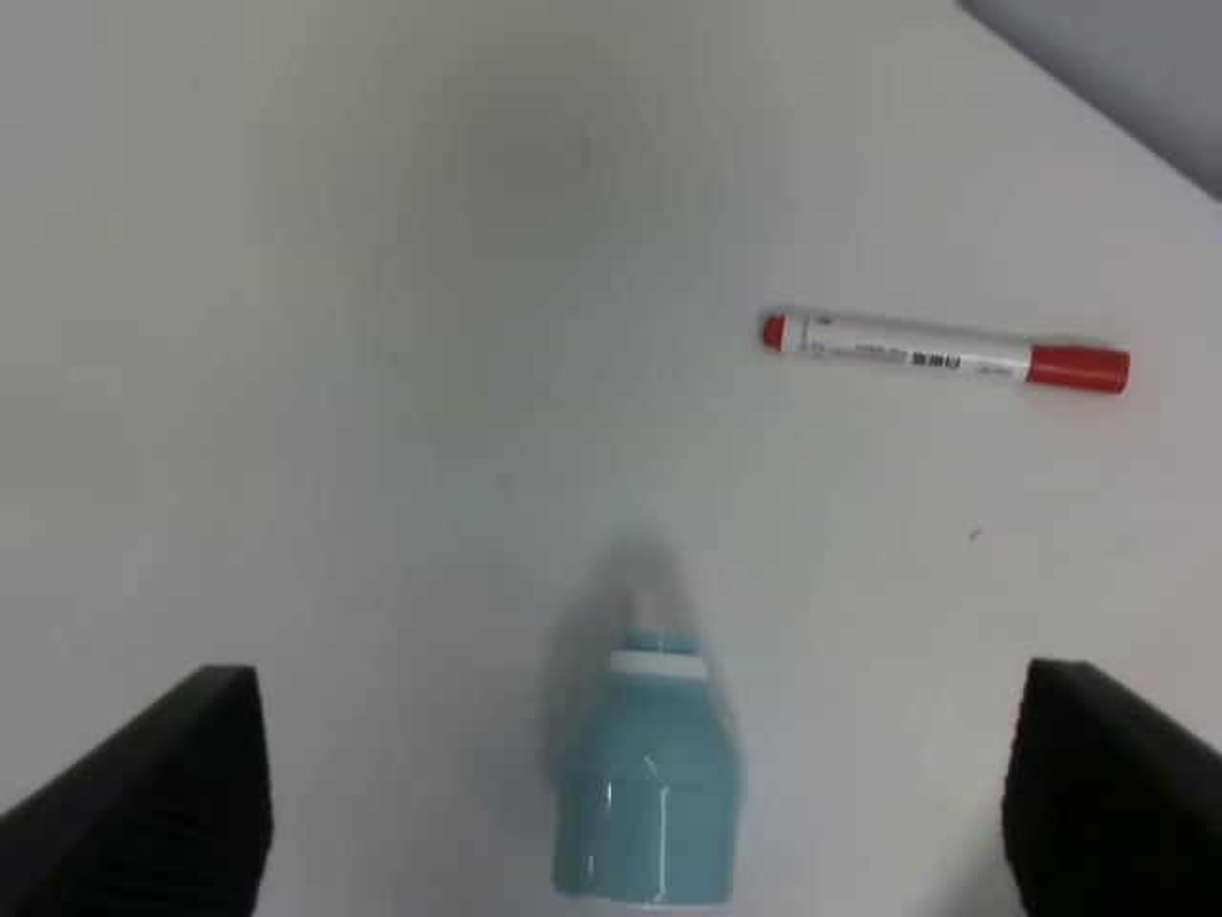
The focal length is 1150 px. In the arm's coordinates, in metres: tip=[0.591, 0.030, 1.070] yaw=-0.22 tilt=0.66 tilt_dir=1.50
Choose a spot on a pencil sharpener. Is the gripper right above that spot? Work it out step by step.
Pencil sharpener: pixel (646, 799)
Where the gripper would land: (715, 771)
Offset right in the picture ≈ -0.022 m
Offset up in the picture ≈ -0.009 m
Picture right, in the arm's axes = (cos(yaw), sin(yaw)) = (cos(-0.22), sin(-0.22)) = (0.976, -0.218)
Picture up, in the arm's axes = (-sin(yaw), cos(yaw)) = (0.218, 0.976)
Move = offset right × picture right + offset up × picture up = -0.022 × (0.976, -0.218) + (-0.009) × (0.218, 0.976) = (-0.023, -0.004) m
Target = tip + move = (0.591, 0.030) + (-0.023, -0.004) = (0.568, 0.026) m
Distance to move = √((-0.023)² + (-0.004)²) = 0.023 m
Lined up (within 0.02 m)? 0.023 ≥ 0.02, so no
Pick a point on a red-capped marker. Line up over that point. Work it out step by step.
Red-capped marker: pixel (948, 350)
Where the gripper would land: (715, 771)
Offset right in the picture ≈ 0.097 m
Offset up in the picture ≈ 0.164 m
Picture right, in the arm's axes = (cos(yaw), sin(yaw)) = (cos(-0.22), sin(-0.22)) = (0.976, -0.218)
Picture up, in the arm's axes = (-sin(yaw), cos(yaw)) = (0.218, 0.976)
Move = offset right × picture right + offset up × picture up = 0.097 × (0.976, -0.218) + 0.164 × (0.218, 0.976) = (0.130, 0.139) m
Target = tip + move = (0.591, 0.030) + (0.130, 0.139) = (0.721, 0.169) m
Distance to move = √(0.130² + 0.139²) = 0.190 m
Already lined up (within 0.02 m)? 0.190 ≥ 0.02, so no
